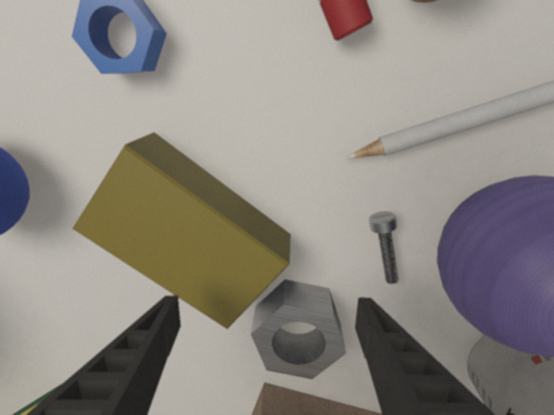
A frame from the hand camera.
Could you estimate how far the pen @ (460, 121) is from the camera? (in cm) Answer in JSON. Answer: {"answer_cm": 13.0}
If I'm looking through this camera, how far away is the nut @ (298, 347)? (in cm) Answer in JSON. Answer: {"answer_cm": 17.1}
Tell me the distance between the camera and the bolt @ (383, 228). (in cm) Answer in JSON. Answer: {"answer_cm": 14.3}
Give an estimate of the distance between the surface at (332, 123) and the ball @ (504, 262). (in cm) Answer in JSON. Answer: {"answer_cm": 7.7}
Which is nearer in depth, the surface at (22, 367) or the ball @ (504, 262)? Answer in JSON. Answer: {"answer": "ball @ (504, 262)"}
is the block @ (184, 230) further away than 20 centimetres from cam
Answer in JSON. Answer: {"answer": false}
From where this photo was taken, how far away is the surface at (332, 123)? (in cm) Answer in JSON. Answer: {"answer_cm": 14.0}
